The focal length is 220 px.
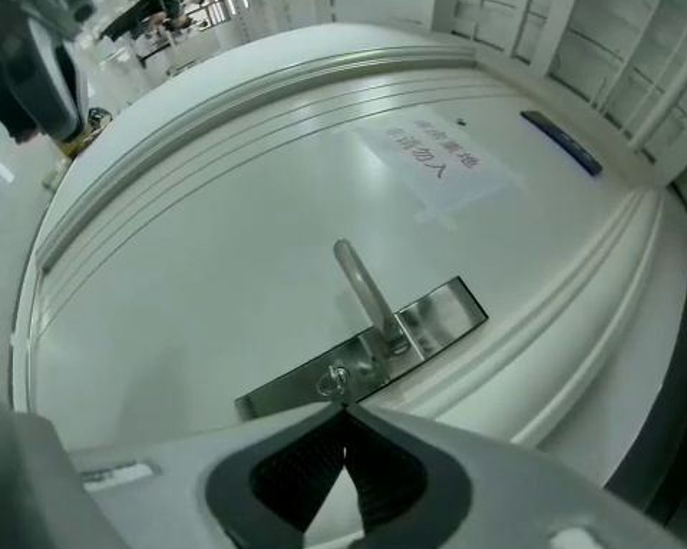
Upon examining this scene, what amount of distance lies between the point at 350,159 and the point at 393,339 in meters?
0.344

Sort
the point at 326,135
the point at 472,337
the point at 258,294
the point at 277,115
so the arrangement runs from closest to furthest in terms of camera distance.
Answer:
the point at 472,337, the point at 258,294, the point at 326,135, the point at 277,115

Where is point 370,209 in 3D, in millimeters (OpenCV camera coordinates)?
(42, -100, 328)

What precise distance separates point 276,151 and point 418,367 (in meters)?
0.486

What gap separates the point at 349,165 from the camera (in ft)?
1.249

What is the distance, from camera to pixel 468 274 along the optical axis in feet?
0.876

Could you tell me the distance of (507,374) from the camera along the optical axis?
0.583 feet

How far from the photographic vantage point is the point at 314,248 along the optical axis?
30.8cm

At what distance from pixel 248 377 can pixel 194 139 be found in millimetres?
703

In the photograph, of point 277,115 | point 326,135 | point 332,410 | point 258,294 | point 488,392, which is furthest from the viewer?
point 277,115

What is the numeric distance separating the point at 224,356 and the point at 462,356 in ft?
0.969

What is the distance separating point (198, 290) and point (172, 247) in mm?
135

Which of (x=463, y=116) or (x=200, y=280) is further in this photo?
(x=463, y=116)

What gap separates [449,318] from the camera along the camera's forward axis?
0.785 feet

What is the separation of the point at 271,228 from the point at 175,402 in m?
0.297

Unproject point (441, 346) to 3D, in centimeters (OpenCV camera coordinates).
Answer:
(11.2, 8.1, 22.6)

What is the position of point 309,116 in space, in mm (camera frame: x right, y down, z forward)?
(-88, -403, 486)

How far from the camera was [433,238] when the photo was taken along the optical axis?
0.296 metres

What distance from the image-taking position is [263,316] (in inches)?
10.70

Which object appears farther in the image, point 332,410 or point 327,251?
point 327,251

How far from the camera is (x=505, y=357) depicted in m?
0.190

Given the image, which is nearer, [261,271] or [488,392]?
[488,392]

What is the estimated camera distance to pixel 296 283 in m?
0.287
